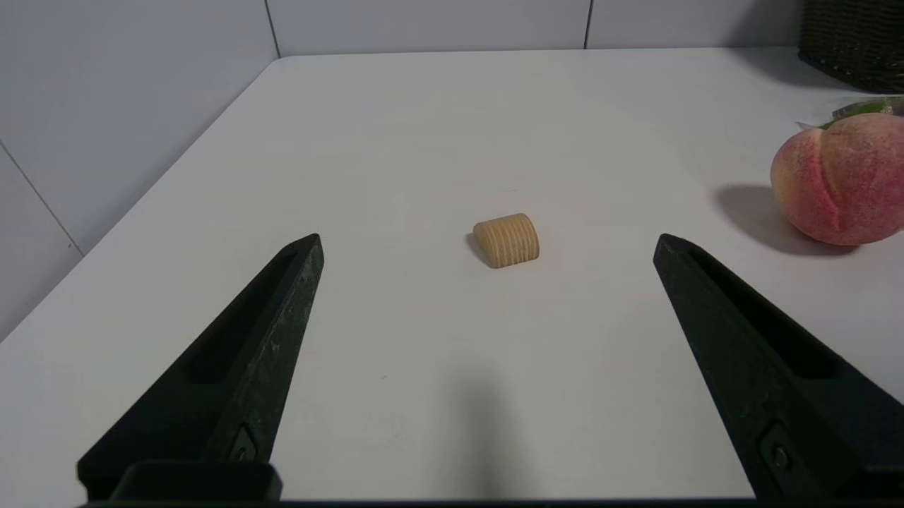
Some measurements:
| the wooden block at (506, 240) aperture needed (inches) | 1.4 |
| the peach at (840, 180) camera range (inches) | 10.5 |
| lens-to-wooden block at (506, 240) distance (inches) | 11.4 |
